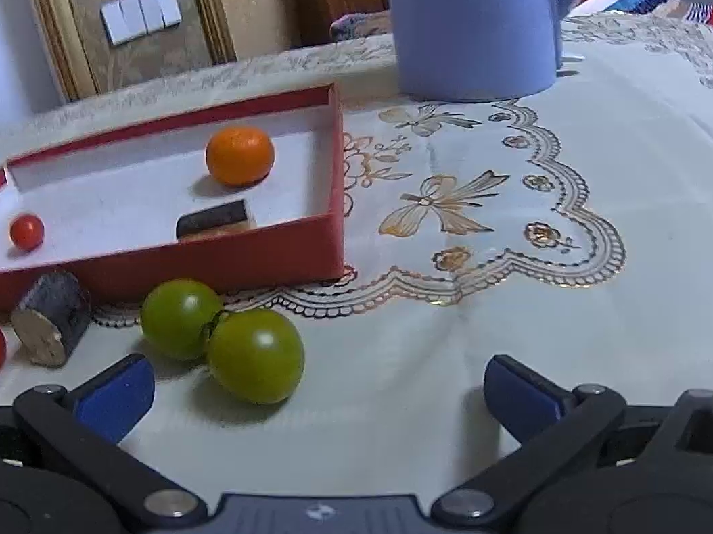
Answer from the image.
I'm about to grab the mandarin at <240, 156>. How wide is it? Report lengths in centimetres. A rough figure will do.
Roughly 4 centimetres.
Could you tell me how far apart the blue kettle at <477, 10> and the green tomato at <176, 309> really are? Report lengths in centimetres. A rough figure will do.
Roughly 32 centimetres.
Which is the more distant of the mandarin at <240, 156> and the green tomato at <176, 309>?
The mandarin.
